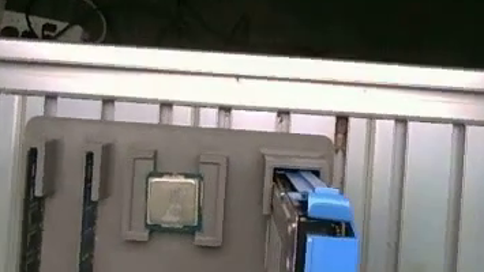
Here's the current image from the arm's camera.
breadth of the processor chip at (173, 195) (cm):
3.4
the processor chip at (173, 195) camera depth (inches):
13.7
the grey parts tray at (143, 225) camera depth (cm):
35.0
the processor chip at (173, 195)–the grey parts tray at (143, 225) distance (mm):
28
